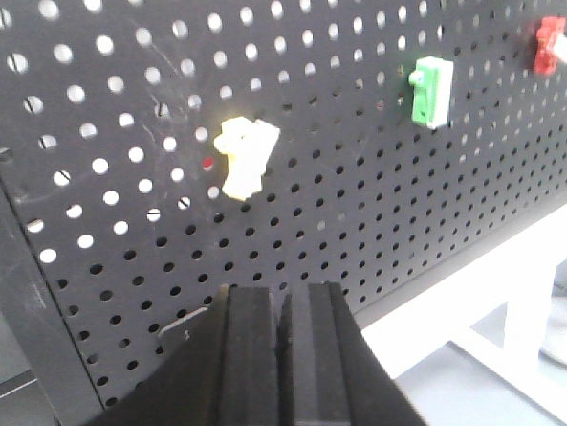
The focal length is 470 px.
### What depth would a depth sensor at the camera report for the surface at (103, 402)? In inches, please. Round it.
about 10 inches

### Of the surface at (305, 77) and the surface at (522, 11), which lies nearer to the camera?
the surface at (305, 77)

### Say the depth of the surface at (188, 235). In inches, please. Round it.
about 9 inches

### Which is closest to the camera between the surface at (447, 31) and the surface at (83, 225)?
the surface at (83, 225)

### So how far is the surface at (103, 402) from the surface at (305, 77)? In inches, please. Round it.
about 8 inches

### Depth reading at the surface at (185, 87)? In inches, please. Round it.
about 8 inches

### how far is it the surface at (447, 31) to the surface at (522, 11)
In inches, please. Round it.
about 3 inches

